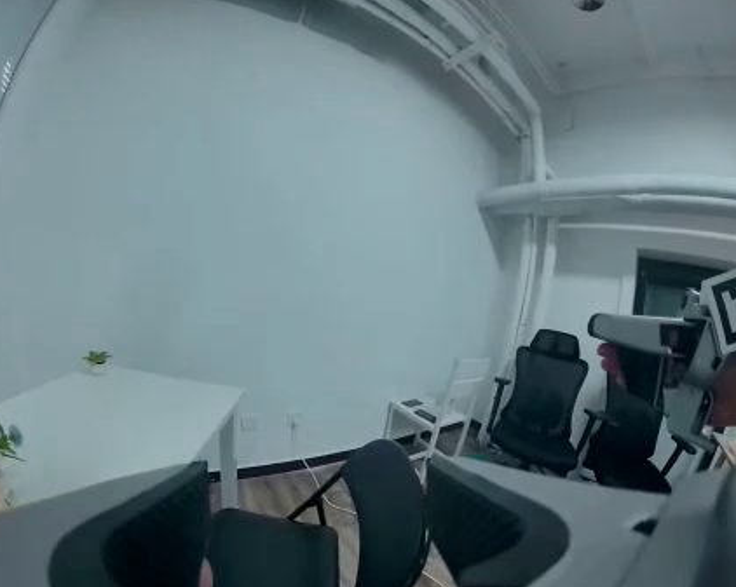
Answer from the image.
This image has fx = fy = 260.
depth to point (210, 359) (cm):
102.6
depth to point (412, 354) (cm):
180.3
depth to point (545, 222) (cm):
205.5
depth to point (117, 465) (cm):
26.4
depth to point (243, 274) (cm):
111.3
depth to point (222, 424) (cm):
53.8
